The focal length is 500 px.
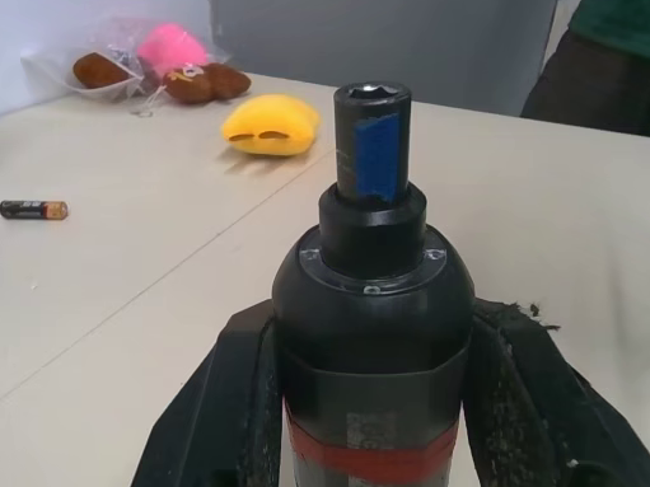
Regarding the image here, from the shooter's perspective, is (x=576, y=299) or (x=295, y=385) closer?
(x=295, y=385)

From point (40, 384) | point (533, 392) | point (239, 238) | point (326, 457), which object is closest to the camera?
point (533, 392)

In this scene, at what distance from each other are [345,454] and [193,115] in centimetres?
58.6

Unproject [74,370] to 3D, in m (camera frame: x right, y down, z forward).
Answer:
(-0.142, 0.072, 0.280)

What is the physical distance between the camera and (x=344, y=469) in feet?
0.279

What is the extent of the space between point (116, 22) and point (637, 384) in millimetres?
777

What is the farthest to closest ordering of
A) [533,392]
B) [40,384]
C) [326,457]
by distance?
1. [40,384]
2. [326,457]
3. [533,392]

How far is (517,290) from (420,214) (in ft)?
0.939

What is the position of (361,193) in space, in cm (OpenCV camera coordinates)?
(0.5, -0.7, 7.2)

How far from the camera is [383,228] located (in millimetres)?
72

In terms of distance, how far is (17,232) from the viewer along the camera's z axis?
0.402 m

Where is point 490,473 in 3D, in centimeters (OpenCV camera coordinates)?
(2.6, 3.6, 7.5)

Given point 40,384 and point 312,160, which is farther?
point 312,160

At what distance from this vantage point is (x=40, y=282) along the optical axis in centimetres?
34.6

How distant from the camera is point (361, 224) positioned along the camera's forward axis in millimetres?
72

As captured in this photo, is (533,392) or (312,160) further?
(312,160)

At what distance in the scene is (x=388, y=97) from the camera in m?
0.068

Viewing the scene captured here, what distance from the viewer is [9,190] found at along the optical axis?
46.0 centimetres

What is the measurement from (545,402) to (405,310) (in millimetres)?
22

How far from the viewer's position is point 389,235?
7.3 cm

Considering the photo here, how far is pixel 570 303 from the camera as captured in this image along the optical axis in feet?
1.059

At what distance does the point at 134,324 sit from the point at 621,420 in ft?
0.970

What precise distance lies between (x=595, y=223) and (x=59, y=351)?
0.400 metres
